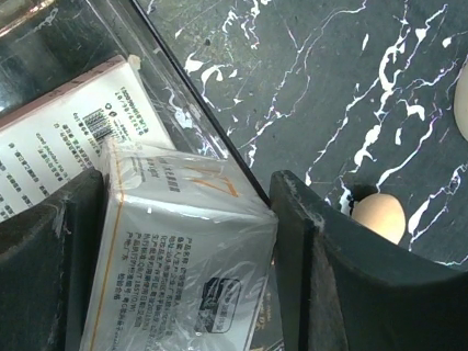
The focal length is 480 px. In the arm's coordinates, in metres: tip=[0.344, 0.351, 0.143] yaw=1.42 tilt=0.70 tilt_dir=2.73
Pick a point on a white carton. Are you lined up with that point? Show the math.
White carton: at (189, 223)
Going straight down, the gripper lands at: (186, 179)
Error right in the picture ≈ -0.005 m
Error up in the picture ≈ -0.001 m
Picture right, in the arm's axes = (cos(yaw), sin(yaw)) = (cos(1.42), sin(1.42)) = (0.150, 0.989)
Picture up, in the arm's axes = (-sin(yaw), cos(yaw)) = (-0.989, 0.150)
Move = error right · picture right + error up · picture up = -0.005 · (0.150, 0.989) + (-0.001) · (-0.989, 0.150) = (0.000, -0.005) m
Target = tip + move = (0.344, 0.351) + (0.000, -0.005) = (0.344, 0.346) m
Length of the move = √(0.000² + (-0.005)²) = 0.005 m
Lined up (within 0.02 m)? 0.005 < 0.02, so yes
